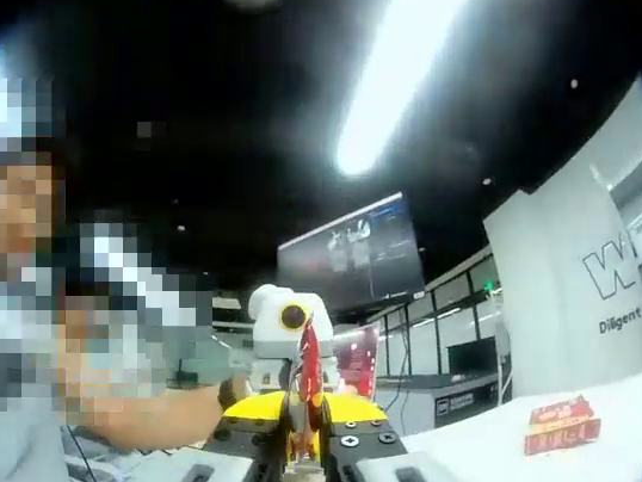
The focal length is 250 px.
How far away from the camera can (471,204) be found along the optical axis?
2.62 meters

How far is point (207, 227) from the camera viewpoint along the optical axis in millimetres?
3051

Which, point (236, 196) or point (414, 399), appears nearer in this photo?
point (414, 399)

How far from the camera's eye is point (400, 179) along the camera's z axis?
2.44 m

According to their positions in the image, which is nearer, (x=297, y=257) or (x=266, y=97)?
(x=297, y=257)

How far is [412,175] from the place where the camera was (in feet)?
7.82

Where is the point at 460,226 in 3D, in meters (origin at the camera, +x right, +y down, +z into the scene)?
(1.847, -0.250, 3.003)

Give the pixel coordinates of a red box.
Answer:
(560, 426)

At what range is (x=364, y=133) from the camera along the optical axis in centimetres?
170.1

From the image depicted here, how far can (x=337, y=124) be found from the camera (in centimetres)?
192.6

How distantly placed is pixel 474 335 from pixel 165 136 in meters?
4.72

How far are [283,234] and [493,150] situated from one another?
2.66 m

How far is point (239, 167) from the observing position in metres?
2.31

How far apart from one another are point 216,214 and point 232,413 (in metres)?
3.06

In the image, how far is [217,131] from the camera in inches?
75.48

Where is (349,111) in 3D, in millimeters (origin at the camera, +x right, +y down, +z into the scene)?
(232, -1035, 1813)

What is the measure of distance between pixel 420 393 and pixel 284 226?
2.40m

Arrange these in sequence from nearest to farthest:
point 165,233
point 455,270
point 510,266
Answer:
point 510,266 < point 165,233 < point 455,270
